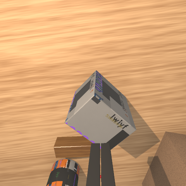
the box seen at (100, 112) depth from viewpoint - 6.6 inches
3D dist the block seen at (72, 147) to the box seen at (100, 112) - 5.0 inches
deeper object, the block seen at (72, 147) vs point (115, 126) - The block seen at (72, 147)
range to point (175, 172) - 9.1 inches
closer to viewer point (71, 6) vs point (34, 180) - Point (71, 6)
